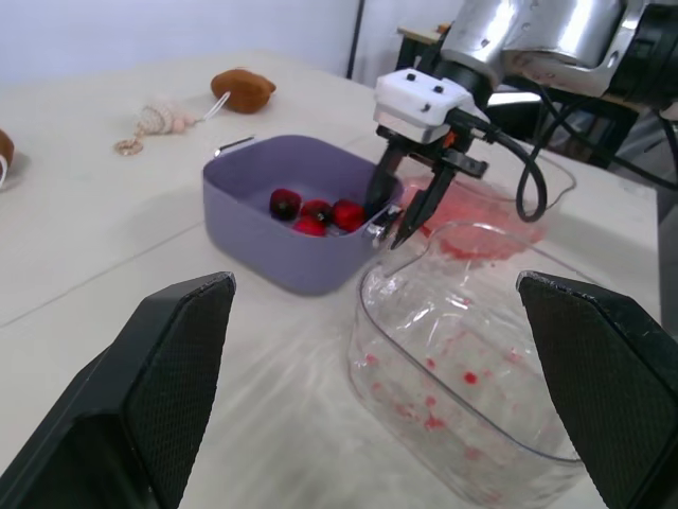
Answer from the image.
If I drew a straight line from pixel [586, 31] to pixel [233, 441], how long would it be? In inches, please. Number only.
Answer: 12.3
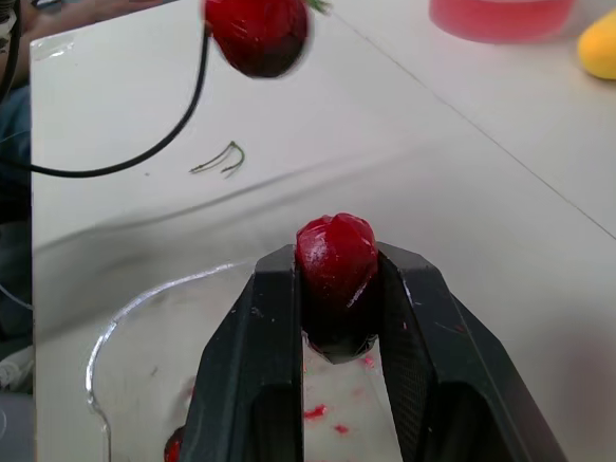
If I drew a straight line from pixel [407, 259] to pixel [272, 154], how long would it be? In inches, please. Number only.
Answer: 11.3
